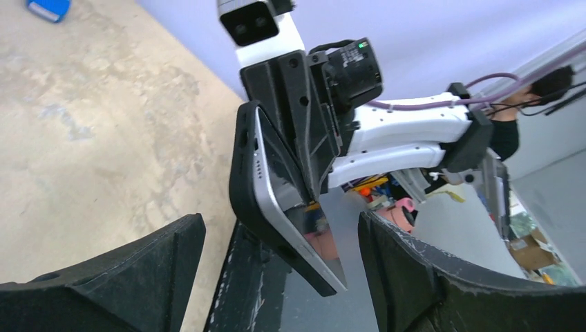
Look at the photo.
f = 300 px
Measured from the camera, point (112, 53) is 0.472 metres away.
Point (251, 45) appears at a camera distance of 0.264 metres.
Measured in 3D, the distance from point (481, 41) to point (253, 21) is 0.585 metres.
